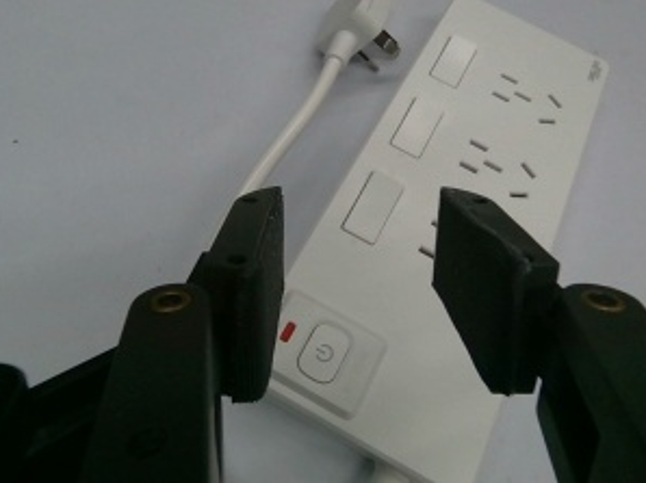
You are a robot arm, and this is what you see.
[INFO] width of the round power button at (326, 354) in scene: 1.3 cm
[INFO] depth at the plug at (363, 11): 20.6 cm
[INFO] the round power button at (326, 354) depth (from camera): 15.3 cm
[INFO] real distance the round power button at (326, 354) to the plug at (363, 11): 14.6 cm
